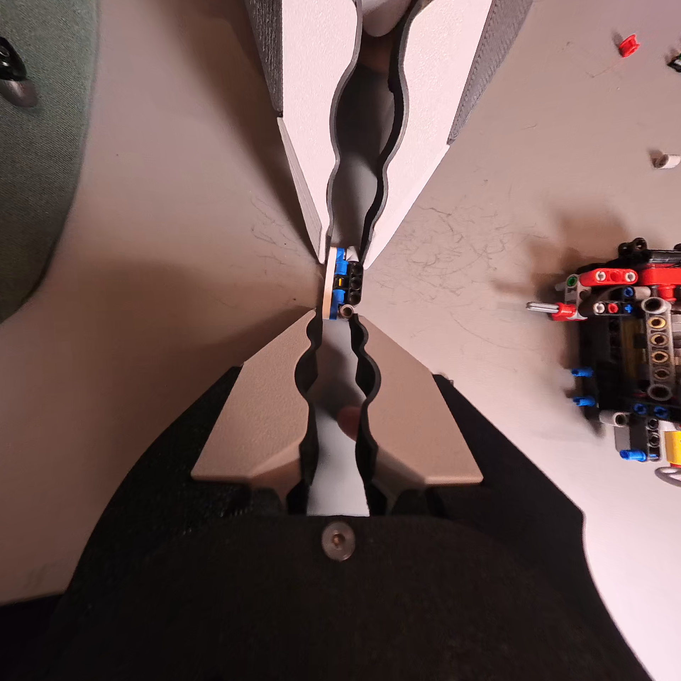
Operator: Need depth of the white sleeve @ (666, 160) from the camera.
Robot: 0.175 meters
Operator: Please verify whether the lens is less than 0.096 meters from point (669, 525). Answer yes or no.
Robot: no
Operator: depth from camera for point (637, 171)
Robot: 0.178 meters
